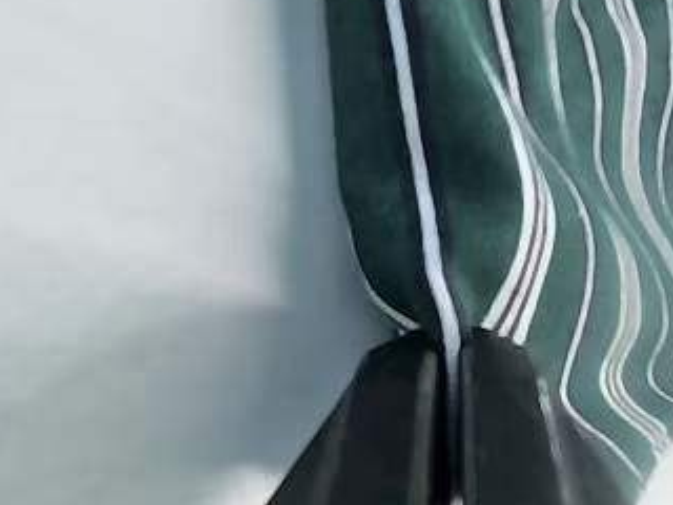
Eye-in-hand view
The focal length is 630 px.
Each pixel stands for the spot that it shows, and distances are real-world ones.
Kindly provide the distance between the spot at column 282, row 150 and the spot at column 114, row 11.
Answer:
About 2.8 cm.
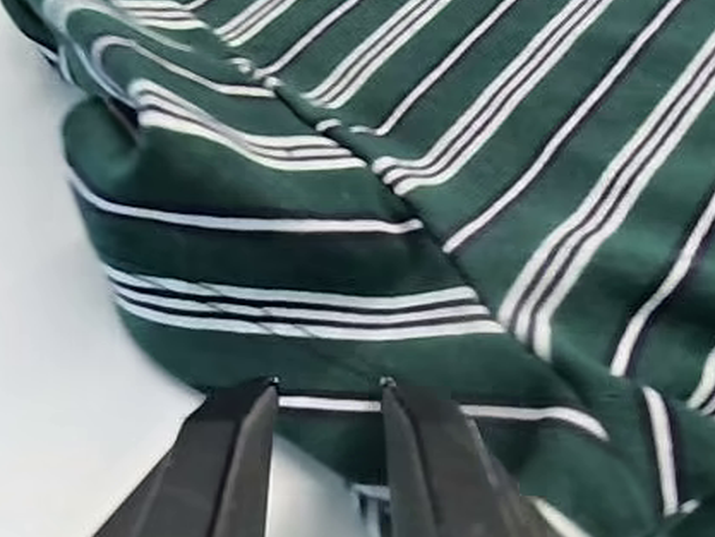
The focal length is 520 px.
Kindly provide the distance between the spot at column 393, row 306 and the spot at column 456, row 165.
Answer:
About 4.4 cm.
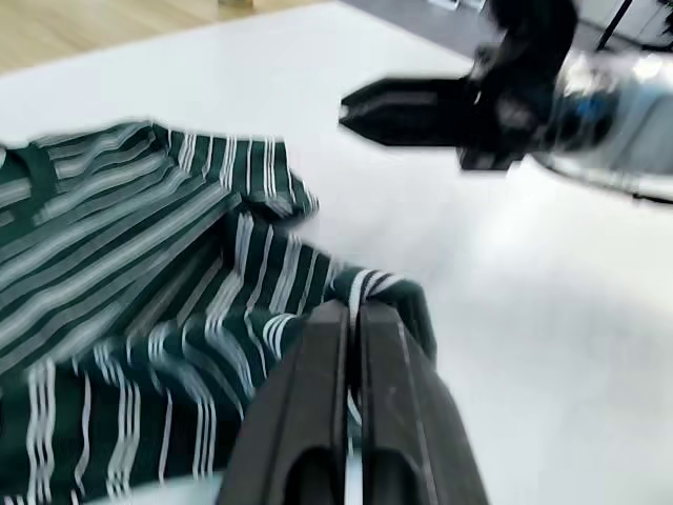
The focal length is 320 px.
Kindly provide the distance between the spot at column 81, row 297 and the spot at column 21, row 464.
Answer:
About 9.6 cm.
